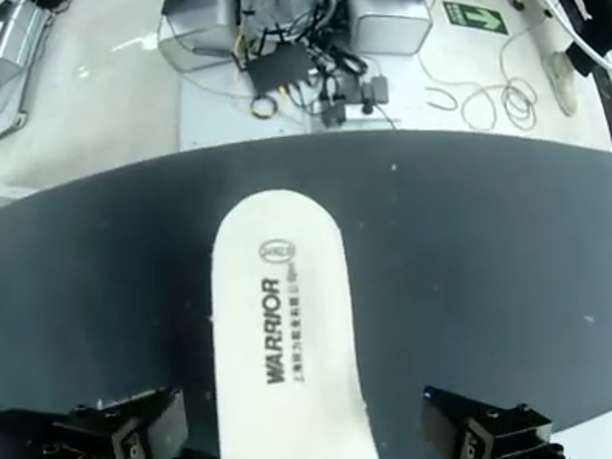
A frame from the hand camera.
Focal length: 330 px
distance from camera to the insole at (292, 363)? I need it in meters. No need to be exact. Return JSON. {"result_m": 0.14}
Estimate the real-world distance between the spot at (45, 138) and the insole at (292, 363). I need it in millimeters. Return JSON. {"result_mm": 1607}
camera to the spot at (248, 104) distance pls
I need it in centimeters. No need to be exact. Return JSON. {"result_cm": 99}
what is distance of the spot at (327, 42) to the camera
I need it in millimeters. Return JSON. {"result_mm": 958}
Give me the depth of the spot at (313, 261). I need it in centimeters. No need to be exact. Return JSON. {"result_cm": 16}
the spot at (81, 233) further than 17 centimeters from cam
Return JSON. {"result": true}
